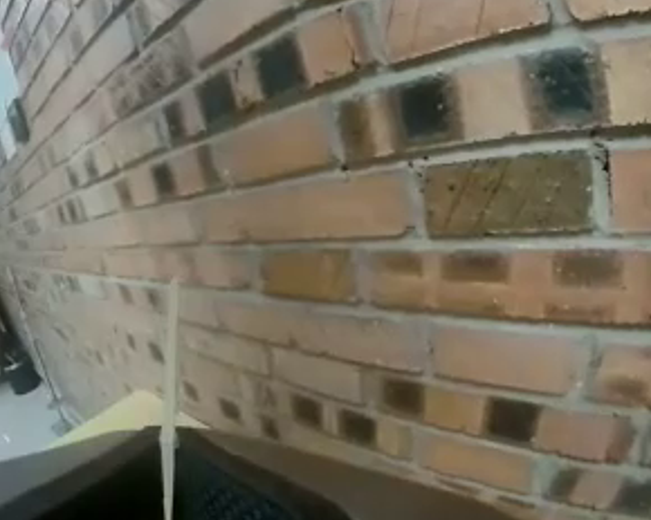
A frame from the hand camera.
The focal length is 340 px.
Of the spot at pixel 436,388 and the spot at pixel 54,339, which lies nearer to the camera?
spot at pixel 436,388
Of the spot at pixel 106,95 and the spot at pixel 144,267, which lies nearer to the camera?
spot at pixel 106,95
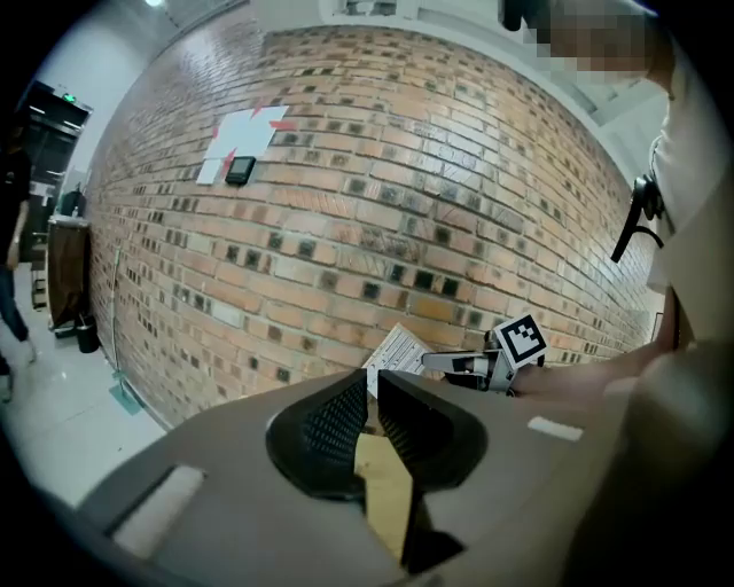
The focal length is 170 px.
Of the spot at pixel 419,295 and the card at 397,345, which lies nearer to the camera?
card at 397,345
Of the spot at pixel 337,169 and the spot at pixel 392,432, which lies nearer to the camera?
spot at pixel 392,432
